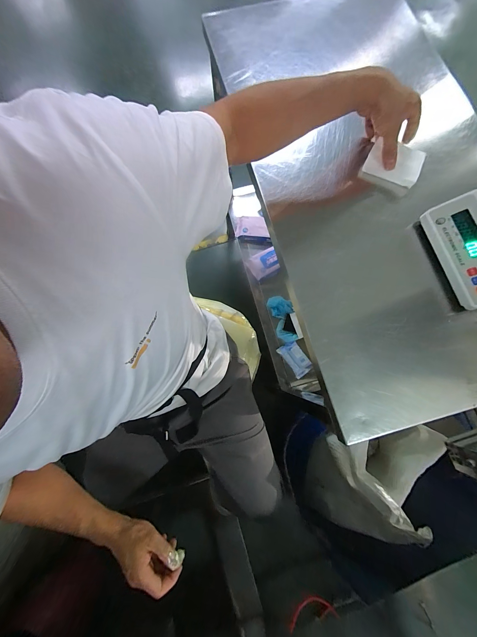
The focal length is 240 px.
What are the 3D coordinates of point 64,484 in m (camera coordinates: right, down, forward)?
(-0.309, 0.294, 0.427)

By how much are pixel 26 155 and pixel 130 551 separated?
0.610 meters

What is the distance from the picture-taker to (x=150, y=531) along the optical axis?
462 mm

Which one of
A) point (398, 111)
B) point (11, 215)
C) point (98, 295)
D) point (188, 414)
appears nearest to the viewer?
point (11, 215)

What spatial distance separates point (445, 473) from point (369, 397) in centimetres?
67.0

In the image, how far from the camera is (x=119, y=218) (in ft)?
0.577

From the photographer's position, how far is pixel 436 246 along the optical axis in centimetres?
42.3

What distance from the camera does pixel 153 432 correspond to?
0.525 meters

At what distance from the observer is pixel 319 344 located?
40.5cm

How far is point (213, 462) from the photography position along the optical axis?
0.575 meters

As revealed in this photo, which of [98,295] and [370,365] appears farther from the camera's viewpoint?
[370,365]

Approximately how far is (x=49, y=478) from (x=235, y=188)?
3.698 ft

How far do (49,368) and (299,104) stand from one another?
436 mm

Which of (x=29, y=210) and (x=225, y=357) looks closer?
(x=29, y=210)

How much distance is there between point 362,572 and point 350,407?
23.05 inches

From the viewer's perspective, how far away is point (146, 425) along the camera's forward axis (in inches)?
20.31

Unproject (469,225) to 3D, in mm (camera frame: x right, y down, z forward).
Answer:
(381, -153, 397)

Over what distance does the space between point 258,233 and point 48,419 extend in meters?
0.951

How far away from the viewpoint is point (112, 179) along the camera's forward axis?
0.538 ft

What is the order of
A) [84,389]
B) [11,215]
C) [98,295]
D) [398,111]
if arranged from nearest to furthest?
[11,215], [98,295], [84,389], [398,111]

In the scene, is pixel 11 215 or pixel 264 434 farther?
pixel 264 434

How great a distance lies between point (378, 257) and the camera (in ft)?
1.449

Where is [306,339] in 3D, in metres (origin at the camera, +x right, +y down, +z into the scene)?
(0.117, 0.036, 0.414)
